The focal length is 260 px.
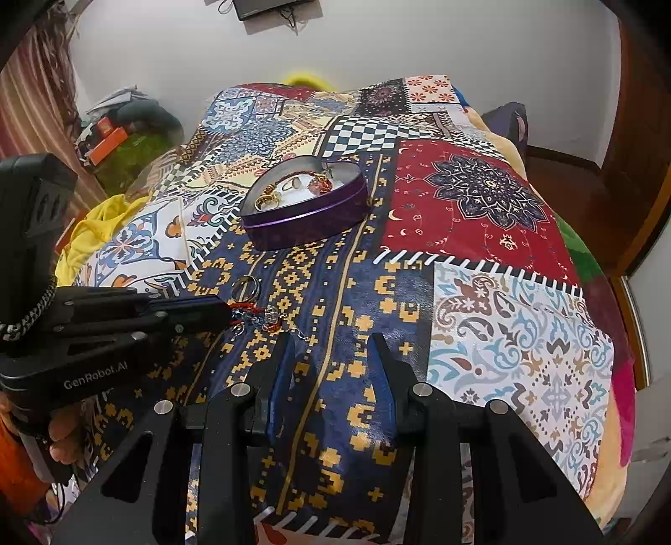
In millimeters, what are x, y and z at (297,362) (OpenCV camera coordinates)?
(-16, 46, 133)

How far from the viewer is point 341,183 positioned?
188mm

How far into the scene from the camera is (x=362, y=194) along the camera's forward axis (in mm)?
187

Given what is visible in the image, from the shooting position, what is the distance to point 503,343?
10.3cm

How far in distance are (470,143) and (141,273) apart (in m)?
0.454

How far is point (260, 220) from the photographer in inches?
7.05

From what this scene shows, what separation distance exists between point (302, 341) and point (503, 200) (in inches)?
7.72

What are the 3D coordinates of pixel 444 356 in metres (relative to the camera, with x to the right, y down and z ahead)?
(0.056, 0.038, 0.111)

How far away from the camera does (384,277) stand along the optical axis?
14.7 cm

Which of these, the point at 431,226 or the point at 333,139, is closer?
the point at 431,226

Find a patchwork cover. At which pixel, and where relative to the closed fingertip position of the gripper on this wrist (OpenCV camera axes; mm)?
[482,201], offset (125, -98, 48)

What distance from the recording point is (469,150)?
0.246 m

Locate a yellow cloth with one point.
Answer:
(97, 227)

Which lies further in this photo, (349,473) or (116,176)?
(116,176)

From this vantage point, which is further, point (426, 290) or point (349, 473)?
point (426, 290)

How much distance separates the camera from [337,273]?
0.526ft

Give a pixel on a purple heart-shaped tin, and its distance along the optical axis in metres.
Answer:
(309, 221), 0.180 metres

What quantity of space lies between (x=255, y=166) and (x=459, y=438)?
32.7cm

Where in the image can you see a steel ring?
[245,287]

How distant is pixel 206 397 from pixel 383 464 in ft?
0.323

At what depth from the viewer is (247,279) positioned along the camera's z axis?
182 millimetres
